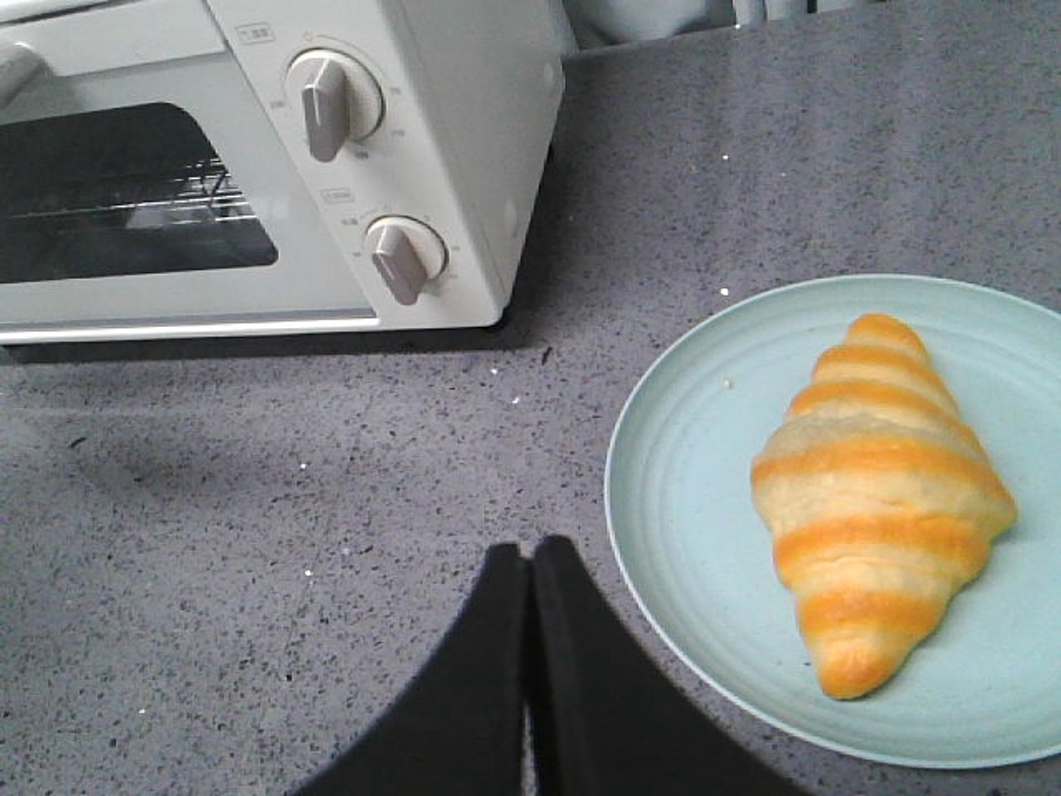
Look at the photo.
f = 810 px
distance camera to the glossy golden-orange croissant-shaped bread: 26.5 cm
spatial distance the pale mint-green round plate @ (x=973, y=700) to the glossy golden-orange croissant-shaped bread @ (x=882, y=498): 6.7 cm
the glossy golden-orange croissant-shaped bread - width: 7.8 cm
